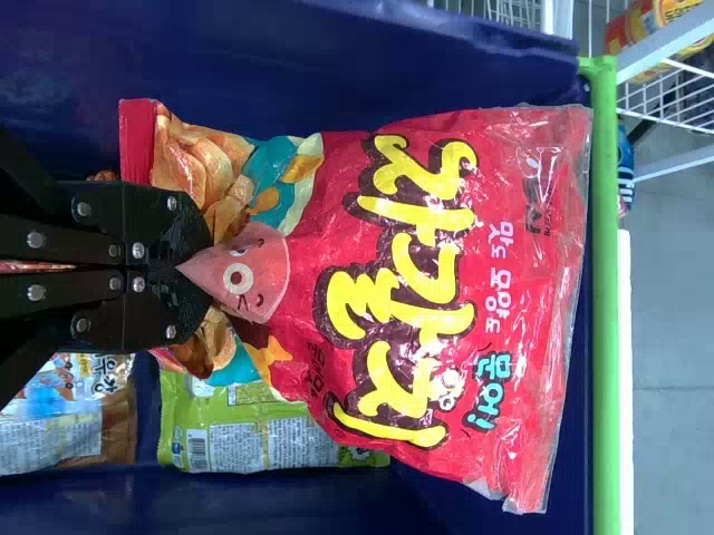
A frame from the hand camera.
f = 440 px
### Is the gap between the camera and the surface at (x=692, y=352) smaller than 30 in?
No.

